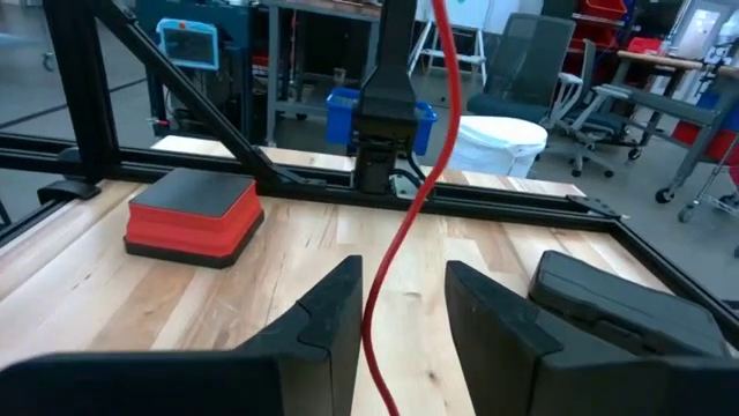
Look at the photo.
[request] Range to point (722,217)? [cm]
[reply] 271 cm
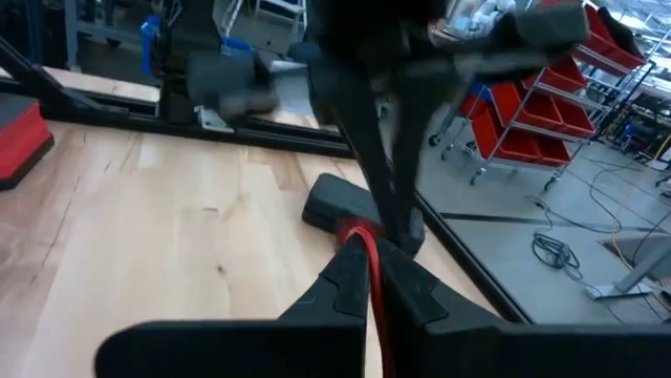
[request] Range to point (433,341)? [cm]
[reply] 6 cm
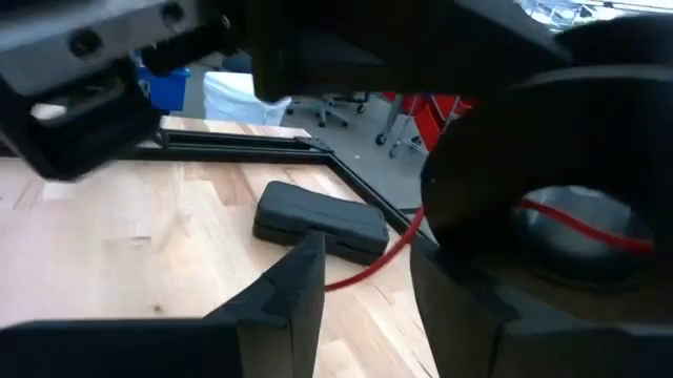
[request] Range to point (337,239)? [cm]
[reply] 39 cm
